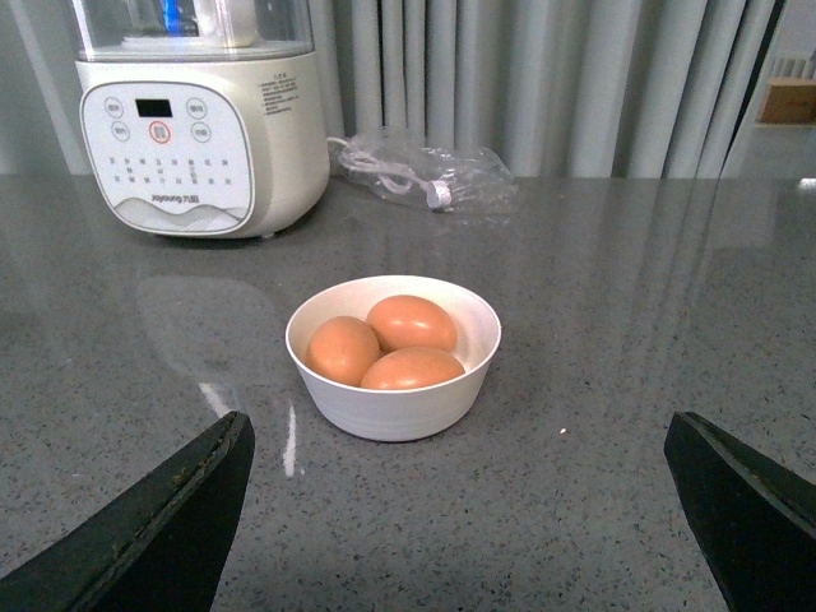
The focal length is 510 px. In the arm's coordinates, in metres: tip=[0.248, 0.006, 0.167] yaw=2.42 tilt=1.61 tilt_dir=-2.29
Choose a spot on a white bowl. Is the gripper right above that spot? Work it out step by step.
White bowl: pixel (415, 413)
Spot straight below the gripper: below the picture
Gap right in the picture ≈ -0.008 m
Gap up in the picture ≈ 0.112 m
Picture right, in the arm's axes = (cos(yaw), sin(yaw)) = (cos(2.42), sin(2.42)) = (-0.751, 0.661)
Picture up, in the arm's axes = (-sin(yaw), cos(yaw)) = (-0.661, -0.751)
Move = gap right × picture right + gap up × picture up = -0.008 × (-0.751, 0.661) + 0.112 × (-0.661, -0.751) = (-0.068, -0.089) m
Target = tip + move = (0.248, 0.006) + (-0.068, -0.089) = (0.180, -0.083) m
Length of the move = √((-0.068)² + (-0.089)²) = 0.112 m
Lined up (within 0.02 m)? 0.112 ≥ 0.02, so no
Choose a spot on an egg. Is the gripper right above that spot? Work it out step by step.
Egg: pixel (417, 366)
Spot straight below the gripper: below the picture
Gap right in the picture ≈ -0.006 m
Gap up in the picture ≈ 0.131 m
Picture right, in the arm's axes = (cos(yaw), sin(yaw)) = (cos(2.42), sin(2.42)) = (-0.751, 0.661)
Picture up, in the arm's axes = (-sin(yaw), cos(yaw)) = (-0.661, -0.751)
Move = gap right × picture right + gap up × picture up = -0.006 × (-0.751, 0.661) + 0.131 × (-0.661, -0.751) = (-0.082, -0.102) m
Target = tip + move = (0.248, 0.006) + (-0.082, -0.102) = (0.166, -0.096) m
Length of the move = √((-0.082)² + (-0.102)²) = 0.131 m
Lined up (within 0.02 m)? 0.131 ≥ 0.02, so no
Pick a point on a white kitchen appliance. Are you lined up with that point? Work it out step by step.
White kitchen appliance: pixel (202, 115)
Spot straight below the gripper: below the picture
Gap right in the picture ≈ -0.175 m
Gap up in the picture ≈ 0.349 m
Picture right, in the arm's axes = (cos(yaw), sin(yaw)) = (cos(2.42), sin(2.42)) = (-0.751, 0.661)
Picture up, in the arm's axes = (-sin(yaw), cos(yaw)) = (-0.661, -0.751)
Move = gap right × picture right + gap up × picture up = -0.175 × (-0.751, 0.661) + 0.349 × (-0.661, -0.751) = (-0.099, -0.378) m
Target = tip + move = (0.248, 0.006) + (-0.099, -0.378) = (0.149, -0.372) m
Length of the move = √((-0.099)² + (-0.378)²) = 0.391 m
Lined up (within 0.02 m)? 0.391 ≥ 0.02, so no
